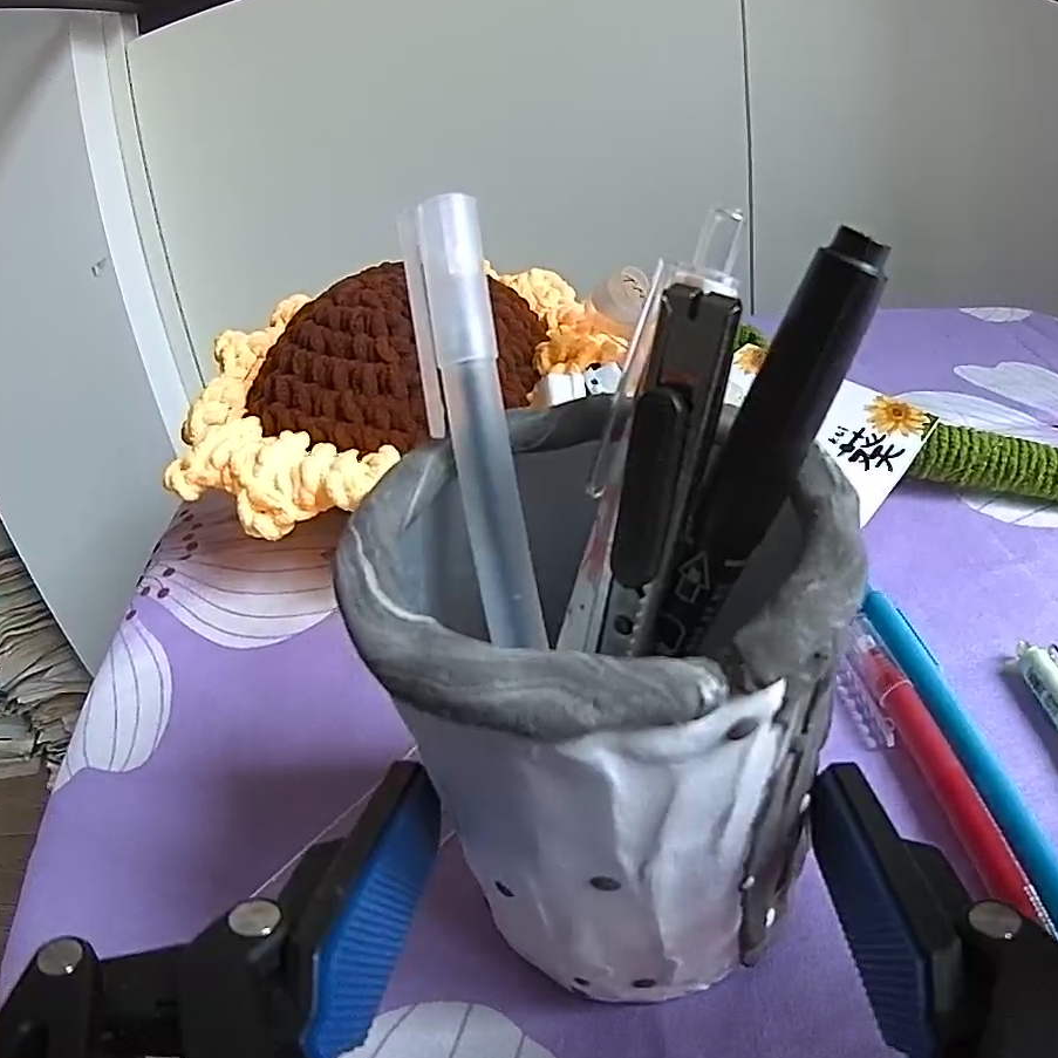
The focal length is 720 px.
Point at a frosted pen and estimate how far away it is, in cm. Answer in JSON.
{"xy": [457, 297], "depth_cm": 10.0}
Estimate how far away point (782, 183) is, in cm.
57.2
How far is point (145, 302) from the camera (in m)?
0.473
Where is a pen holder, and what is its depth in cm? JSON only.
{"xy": [627, 804], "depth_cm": 8.0}
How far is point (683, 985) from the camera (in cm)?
12.7
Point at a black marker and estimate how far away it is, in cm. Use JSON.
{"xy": [816, 345], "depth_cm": 8.6}
